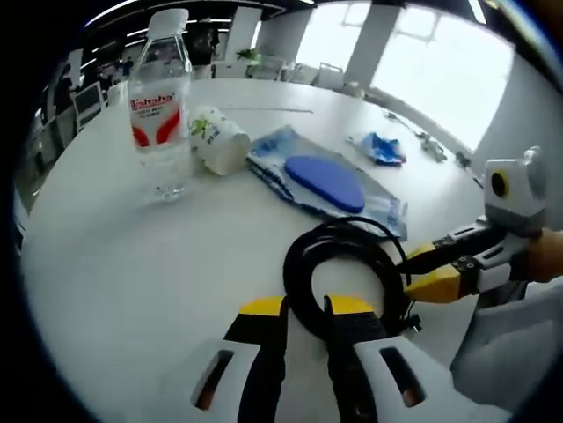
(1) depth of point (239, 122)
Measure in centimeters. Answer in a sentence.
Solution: The depth of point (239, 122) is 30.9 centimeters.
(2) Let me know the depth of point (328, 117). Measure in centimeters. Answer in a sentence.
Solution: Along the camera's viewing axis, point (328, 117) is 47.5 centimeters out.
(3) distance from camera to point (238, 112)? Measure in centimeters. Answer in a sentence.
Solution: Measured from the camera, point (238, 112) is 35.1 centimeters away.
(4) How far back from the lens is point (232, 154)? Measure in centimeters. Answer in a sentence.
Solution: From the viewpoint of this photo, point (232, 154) is 18.4 centimeters away.
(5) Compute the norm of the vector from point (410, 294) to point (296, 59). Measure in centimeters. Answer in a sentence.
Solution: The estimated distance from point (296, 59) to point (410, 294) is 497.2 centimeters.
